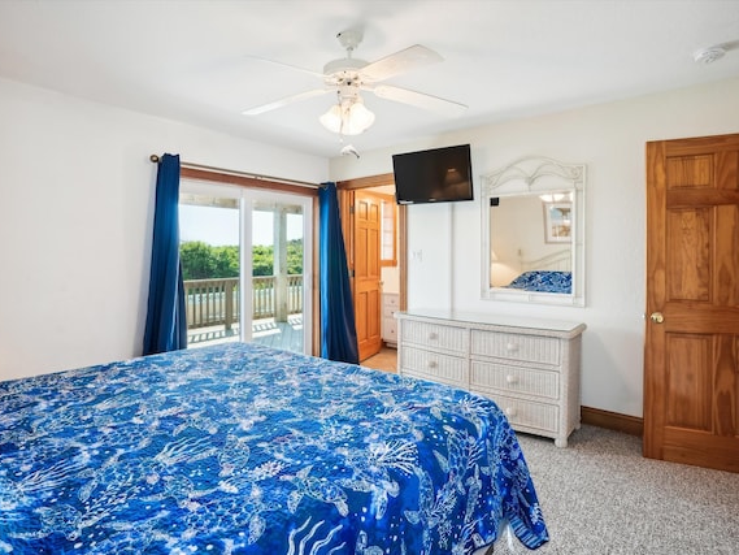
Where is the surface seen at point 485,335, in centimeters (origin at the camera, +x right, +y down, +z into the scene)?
(89, 45, 338)

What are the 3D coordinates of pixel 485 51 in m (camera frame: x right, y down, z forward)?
(0.64, -1.25, 2.44)

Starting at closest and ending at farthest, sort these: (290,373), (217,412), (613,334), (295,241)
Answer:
1. (217,412)
2. (290,373)
3. (613,334)
4. (295,241)

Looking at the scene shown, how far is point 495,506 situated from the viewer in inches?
62.9

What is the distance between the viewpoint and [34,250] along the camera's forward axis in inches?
112

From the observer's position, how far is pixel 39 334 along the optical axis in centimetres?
288

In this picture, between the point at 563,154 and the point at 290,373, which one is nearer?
the point at 290,373

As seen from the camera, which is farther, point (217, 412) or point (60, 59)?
point (60, 59)

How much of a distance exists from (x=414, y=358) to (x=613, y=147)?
2.26 meters

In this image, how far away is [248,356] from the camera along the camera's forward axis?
242 centimetres

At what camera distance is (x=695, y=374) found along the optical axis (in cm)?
276

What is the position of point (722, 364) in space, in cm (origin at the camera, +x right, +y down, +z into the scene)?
(212, 52, 269)

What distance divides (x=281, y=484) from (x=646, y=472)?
8.43 ft

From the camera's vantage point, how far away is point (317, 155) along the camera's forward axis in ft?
16.2

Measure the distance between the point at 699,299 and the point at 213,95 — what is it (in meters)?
3.43

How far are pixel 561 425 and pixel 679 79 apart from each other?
2.42 meters

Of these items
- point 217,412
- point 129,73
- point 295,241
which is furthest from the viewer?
point 295,241

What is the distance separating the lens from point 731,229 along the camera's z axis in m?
2.65

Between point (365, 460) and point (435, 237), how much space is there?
3254 millimetres

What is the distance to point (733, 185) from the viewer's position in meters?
2.64

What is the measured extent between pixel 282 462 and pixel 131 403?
0.83m

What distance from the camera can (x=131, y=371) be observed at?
214 cm

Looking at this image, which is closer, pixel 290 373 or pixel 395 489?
pixel 395 489
